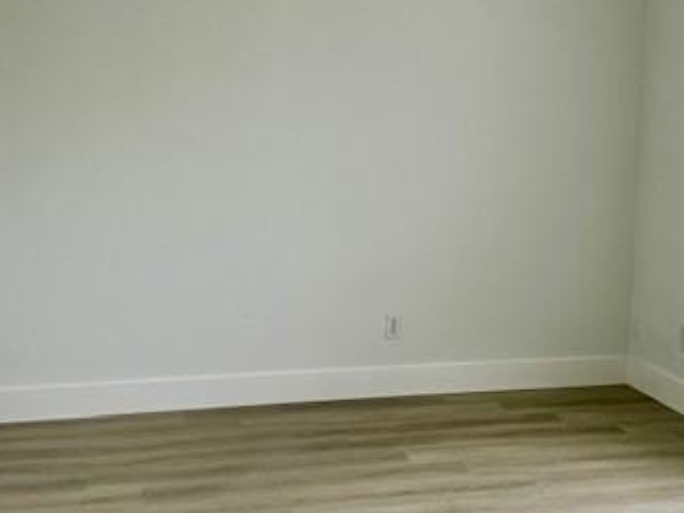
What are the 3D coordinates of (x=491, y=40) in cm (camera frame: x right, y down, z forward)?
(76, -110, 443)

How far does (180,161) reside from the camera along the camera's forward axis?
422 cm

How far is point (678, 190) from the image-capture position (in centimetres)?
436

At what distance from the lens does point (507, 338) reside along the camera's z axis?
4.72 m

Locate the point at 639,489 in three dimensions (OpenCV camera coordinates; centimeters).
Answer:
(119, 93, 350)

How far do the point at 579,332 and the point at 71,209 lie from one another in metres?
2.72

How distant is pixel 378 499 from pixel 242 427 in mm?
972

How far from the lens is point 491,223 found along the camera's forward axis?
4589mm

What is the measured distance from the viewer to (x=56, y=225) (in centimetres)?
416

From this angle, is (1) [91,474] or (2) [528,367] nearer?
(1) [91,474]

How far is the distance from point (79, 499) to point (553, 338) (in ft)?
8.51

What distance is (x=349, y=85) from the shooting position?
4326 millimetres

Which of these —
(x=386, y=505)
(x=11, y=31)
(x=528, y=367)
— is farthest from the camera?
(x=528, y=367)

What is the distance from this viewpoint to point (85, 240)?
4.19 metres

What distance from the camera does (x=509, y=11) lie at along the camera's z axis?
444 cm

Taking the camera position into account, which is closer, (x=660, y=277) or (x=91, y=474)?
(x=91, y=474)

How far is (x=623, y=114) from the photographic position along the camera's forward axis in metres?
4.65

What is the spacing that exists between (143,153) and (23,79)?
614mm

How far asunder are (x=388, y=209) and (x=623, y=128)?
4.46 ft

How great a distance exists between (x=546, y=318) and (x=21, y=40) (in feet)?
9.70

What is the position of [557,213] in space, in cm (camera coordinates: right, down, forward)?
(115, -23, 465)

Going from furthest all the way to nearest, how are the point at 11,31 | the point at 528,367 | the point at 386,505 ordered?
the point at 528,367
the point at 11,31
the point at 386,505
